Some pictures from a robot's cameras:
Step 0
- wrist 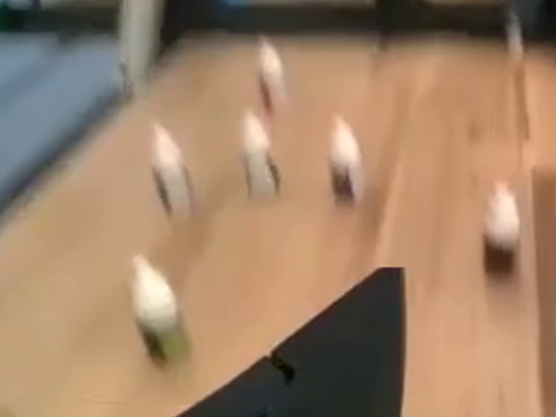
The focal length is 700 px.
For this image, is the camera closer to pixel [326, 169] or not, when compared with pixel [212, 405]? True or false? false
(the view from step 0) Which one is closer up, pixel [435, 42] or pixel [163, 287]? pixel [163, 287]
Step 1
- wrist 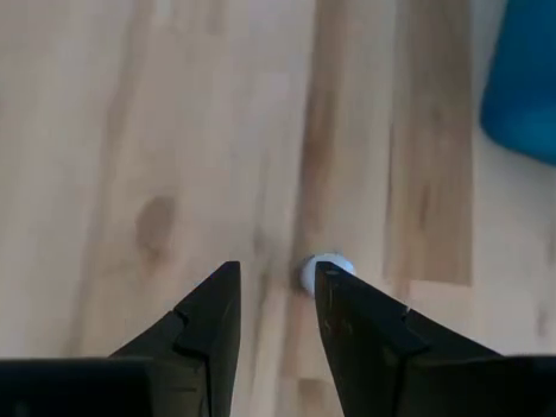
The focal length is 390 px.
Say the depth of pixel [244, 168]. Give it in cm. 19.1
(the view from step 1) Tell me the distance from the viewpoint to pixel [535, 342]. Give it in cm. 18.9
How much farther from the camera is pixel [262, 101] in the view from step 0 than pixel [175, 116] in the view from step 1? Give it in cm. 35.8
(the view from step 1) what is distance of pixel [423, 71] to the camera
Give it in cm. 21.4
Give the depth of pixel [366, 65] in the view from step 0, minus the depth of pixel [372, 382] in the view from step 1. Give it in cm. 51.4
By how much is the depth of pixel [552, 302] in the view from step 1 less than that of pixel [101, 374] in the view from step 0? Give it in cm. 14.6
